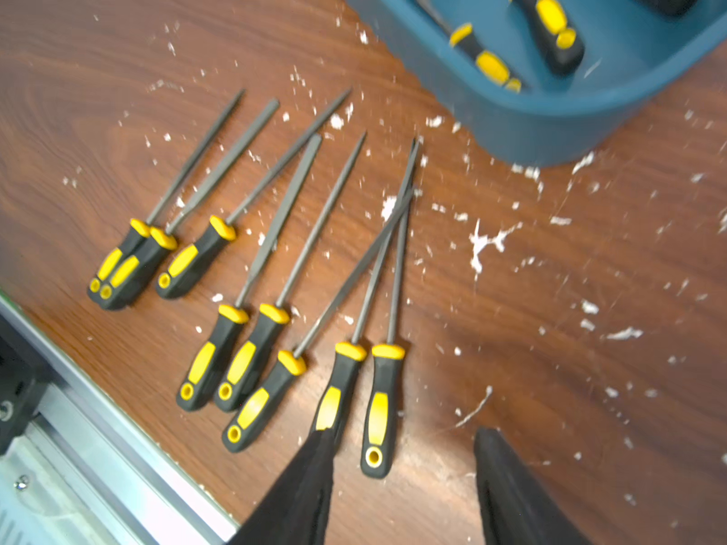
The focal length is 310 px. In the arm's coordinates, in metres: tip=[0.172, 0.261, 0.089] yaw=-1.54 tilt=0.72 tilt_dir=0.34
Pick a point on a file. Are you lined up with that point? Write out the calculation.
File: at (379, 410)
Where the gripper would land if it went straight down: (429, 406)
Gap right in the image ≈ -0.023 m
Gap up in the image ≈ -0.001 m
Image right, in the arm's axes = (cos(yaw), sin(yaw)) = (cos(-1.54), sin(-1.54)) = (0.031, -1.000)
Image up, in the arm's axes = (-sin(yaw), cos(yaw)) = (1.000, 0.031)
Move = gap right × image right + gap up × image up = -0.023 × (0.031, -1.000) + (-0.001) × (1.000, 0.031) = (-0.002, 0.023) m
Goal = tip + move = (0.172, 0.261) + (-0.002, 0.023) = (0.170, 0.284) m
Distance to move = √((-0.002)² + 0.023²) = 0.023 m
Lined up (within 0.02 m)? 0.023 ≥ 0.02, so no
